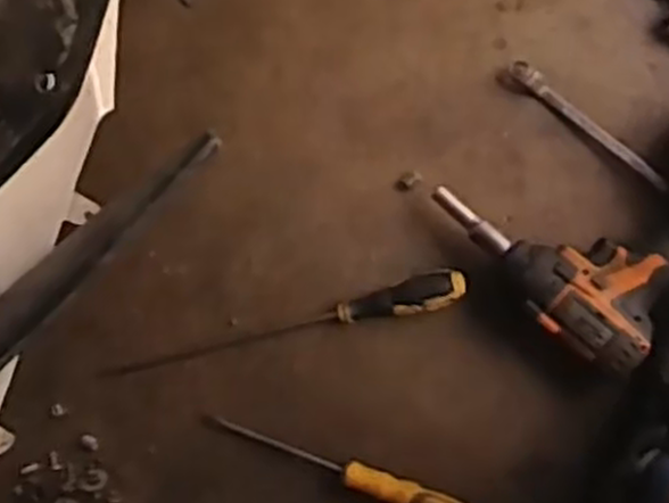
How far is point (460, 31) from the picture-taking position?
77.1 cm

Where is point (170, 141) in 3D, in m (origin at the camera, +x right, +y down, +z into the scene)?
(-0.151, -0.101, 0.815)

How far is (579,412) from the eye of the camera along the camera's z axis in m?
0.755

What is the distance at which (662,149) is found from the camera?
739 mm

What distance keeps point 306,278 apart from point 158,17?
0.270m

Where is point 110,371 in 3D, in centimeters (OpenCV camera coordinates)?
(-21.2, 11.4, 83.8)

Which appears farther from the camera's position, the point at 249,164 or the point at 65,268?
the point at 249,164

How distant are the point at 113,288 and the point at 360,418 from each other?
0.260m

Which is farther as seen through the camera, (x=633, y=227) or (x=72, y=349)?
(x=72, y=349)

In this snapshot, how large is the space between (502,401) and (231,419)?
24.9cm

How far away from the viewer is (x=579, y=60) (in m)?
0.755

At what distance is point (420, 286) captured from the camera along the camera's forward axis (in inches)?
29.89

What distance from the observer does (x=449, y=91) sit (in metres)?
0.773

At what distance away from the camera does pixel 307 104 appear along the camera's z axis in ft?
2.614

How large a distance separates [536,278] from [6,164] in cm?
41.4

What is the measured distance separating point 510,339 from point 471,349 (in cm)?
3.9

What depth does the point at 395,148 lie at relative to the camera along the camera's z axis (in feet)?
2.566

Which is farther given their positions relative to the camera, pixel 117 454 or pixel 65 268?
pixel 117 454

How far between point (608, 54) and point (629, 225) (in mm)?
147

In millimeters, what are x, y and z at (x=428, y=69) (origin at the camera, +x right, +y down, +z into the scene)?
(82, -159, 776)

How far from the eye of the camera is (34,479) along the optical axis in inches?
33.31
